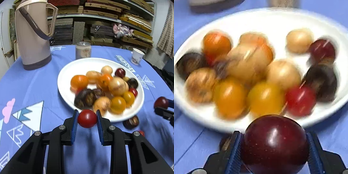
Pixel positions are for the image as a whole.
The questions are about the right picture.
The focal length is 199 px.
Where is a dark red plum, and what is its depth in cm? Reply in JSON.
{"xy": [275, 146], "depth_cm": 9.8}
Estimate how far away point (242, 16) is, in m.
0.342
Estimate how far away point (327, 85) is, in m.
0.200
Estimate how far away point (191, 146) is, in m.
0.199
